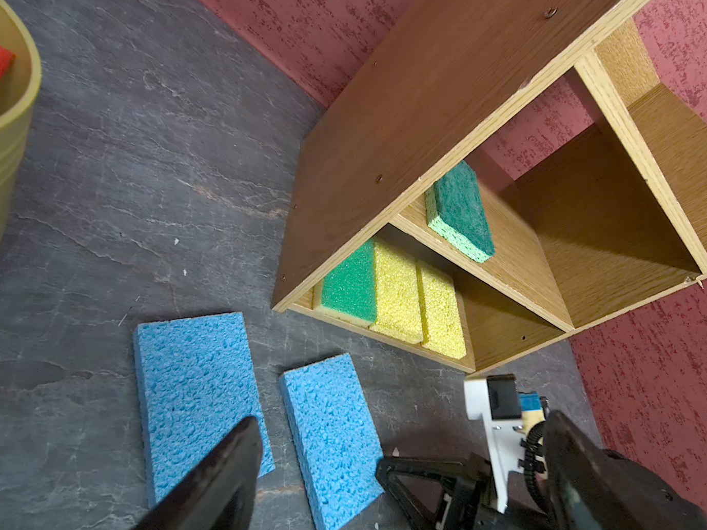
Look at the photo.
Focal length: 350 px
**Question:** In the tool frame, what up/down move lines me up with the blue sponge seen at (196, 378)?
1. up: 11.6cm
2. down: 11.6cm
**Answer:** 2.

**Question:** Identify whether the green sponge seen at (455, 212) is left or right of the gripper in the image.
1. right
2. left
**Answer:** 1.

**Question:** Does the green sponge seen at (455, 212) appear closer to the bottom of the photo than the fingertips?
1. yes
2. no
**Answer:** 2.

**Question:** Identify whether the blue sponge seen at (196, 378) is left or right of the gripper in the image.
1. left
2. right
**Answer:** 1.

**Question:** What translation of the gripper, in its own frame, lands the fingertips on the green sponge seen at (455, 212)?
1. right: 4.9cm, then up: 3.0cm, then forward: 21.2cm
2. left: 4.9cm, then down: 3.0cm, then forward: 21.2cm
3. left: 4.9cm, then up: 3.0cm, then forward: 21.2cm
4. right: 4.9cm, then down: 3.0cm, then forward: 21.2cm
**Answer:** 4.

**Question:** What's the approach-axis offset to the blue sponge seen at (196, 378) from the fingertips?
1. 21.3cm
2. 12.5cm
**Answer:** 2.

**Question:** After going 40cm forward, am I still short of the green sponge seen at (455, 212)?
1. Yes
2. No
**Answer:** 2.

